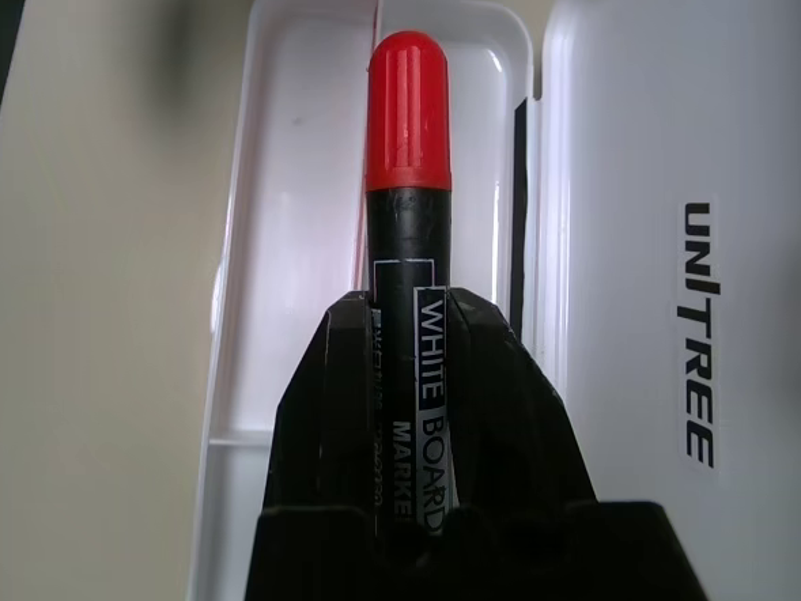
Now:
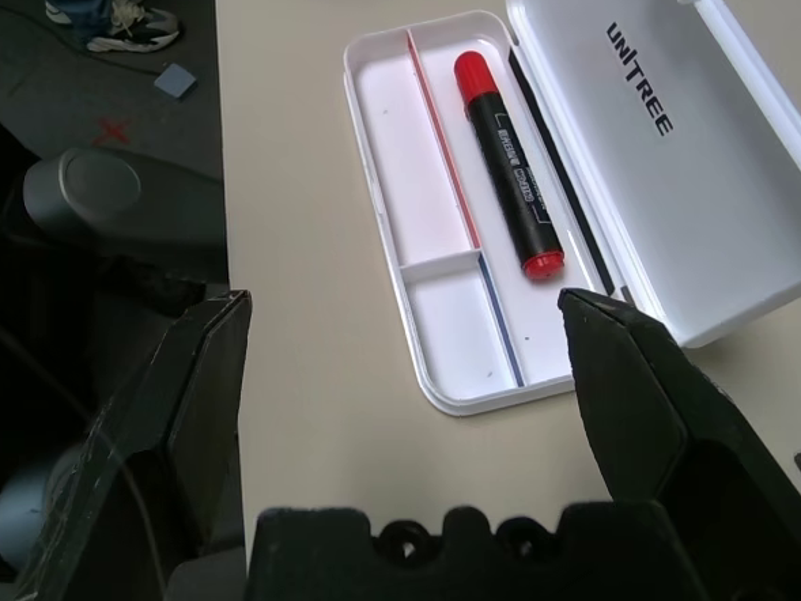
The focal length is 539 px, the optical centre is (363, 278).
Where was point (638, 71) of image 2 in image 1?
[704, 320]
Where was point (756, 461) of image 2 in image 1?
on the gripper
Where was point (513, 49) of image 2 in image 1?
[528, 102]
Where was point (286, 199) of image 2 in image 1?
[82, 230]
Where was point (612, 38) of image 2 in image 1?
[688, 226]
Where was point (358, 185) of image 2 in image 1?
[207, 246]
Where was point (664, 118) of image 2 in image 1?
[705, 435]
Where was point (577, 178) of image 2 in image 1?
hidden
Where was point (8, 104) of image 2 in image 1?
out of view
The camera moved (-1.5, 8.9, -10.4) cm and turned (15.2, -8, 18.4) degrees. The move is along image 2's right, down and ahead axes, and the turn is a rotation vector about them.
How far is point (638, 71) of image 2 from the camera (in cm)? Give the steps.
Same point in image 1: (704, 320)
Lens distortion: small
With the camera's turn undone = (704, 320) rotated by (-15.2, 8, -18.4) degrees = (852, 338)
Disparity in y = 338 - 71 = 267 px
Pixels from centre = 338 - 278 = 60 px
Depth = (focal length * move down - pixels from centre * move ahead) / disparity = (539 * 8.9 - 60 * (-10.4)) / 267 = (4797.1 - (-624)) / 267 = 5421.1 / 267 = 20.3 cm
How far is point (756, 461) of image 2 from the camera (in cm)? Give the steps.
Same point in image 1: it moves with the camera, so can't triangulate
Depth: about 7.1 cm
